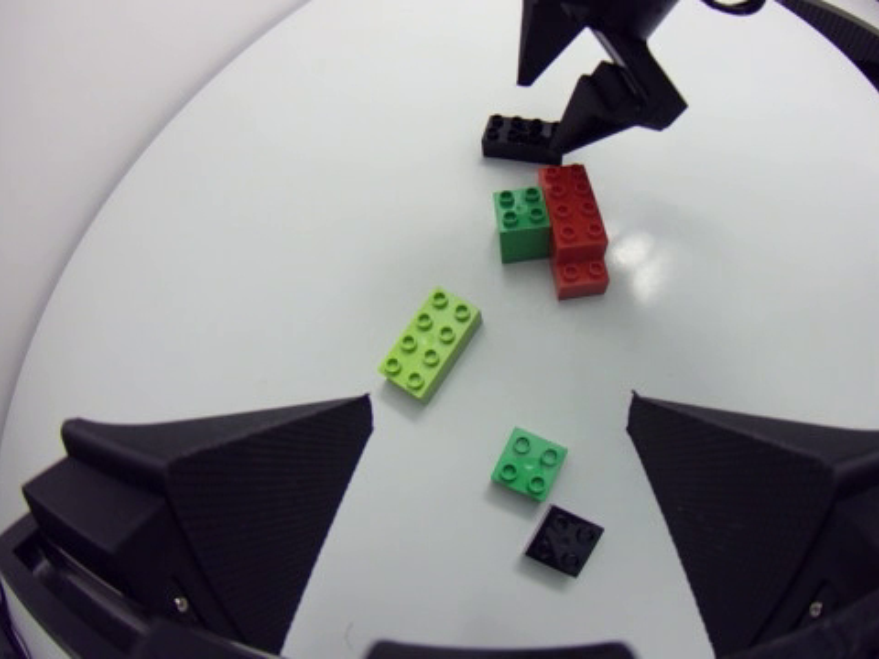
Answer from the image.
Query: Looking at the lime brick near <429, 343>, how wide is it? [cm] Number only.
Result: 3.4
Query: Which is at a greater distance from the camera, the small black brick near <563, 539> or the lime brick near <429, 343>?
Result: lime brick
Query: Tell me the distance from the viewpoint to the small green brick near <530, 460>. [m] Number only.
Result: 0.207
